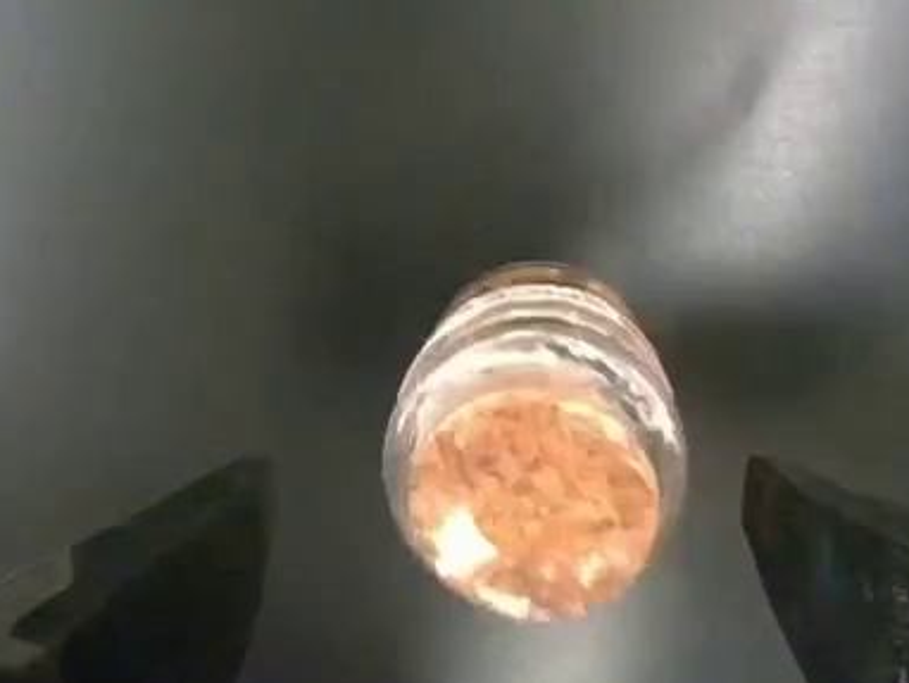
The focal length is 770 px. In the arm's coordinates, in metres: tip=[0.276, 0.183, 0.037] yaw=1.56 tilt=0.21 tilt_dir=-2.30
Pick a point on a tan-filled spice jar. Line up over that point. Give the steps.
Tan-filled spice jar: pixel (534, 443)
Going straight down, the gripper lands at: (513, 486)
Gap right in the picture ≈ 0.003 m
Gap up in the picture ≈ 0.013 m
Picture right, in the arm's axes = (cos(yaw), sin(yaw)) = (cos(1.56), sin(1.56)) = (0.011, 1.000)
Picture up, in the arm's axes = (-sin(yaw), cos(yaw)) = (-1.000, 0.011)
Move = gap right · picture right + gap up · picture up = 0.003 · (0.011, 1.000) + 0.013 · (-1.000, 0.011) = (-0.013, 0.003) m
New position = tip + move = (0.276, 0.183) + (-0.013, 0.003) = (0.263, 0.186) m
Length of the move = √((-0.013)² + 0.003²) = 0.013 m
Lined up before moving (within 0.02 m)? 0.013 < 0.02, so yes
